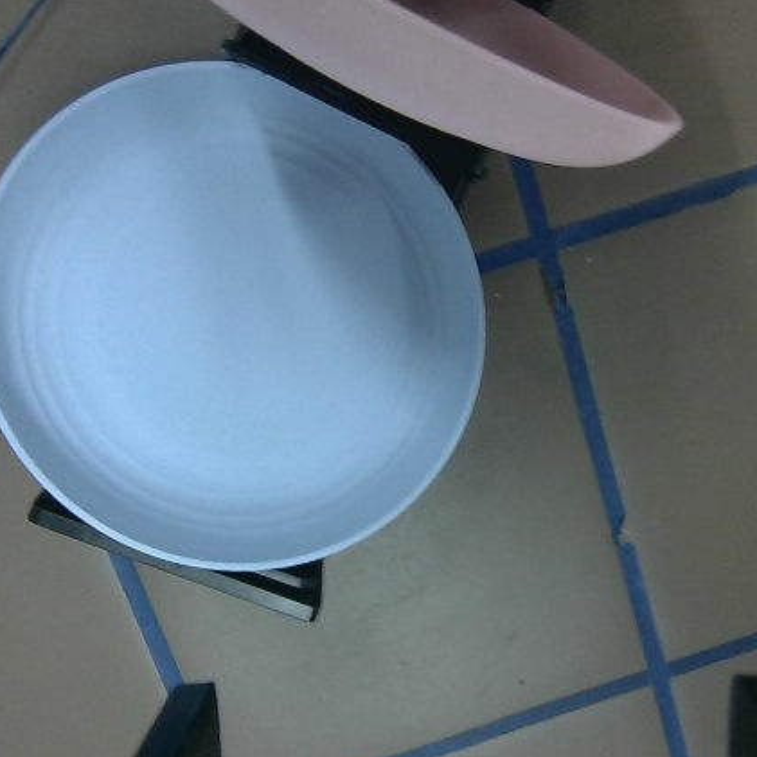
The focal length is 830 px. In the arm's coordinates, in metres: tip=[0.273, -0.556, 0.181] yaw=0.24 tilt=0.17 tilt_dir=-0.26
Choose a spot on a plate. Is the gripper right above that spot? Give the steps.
Plate: at (227, 310)
Spot straight below the gripper: (362, 452)
Error right in the image: about -0.054 m
Error up in the image: about 0.061 m
Image right, in the arm's axes = (cos(yaw), sin(yaw)) = (cos(0.24), sin(0.24)) = (0.971, 0.238)
Image up, in the arm's axes = (-sin(yaw), cos(yaw)) = (-0.238, 0.971)
Move = error right * image right + error up * image up = -0.054 * (0.971, 0.238) + 0.061 * (-0.238, 0.971) = (-0.067, 0.046) m
Goal = tip + move = (0.273, -0.556) + (-0.067, 0.046) = (0.206, -0.510) m
Length of the move = sqrt((-0.067)^2 + 0.046^2) = 0.081 m
Lined up (within 0.02 m)? 0.081 >= 0.02, so no
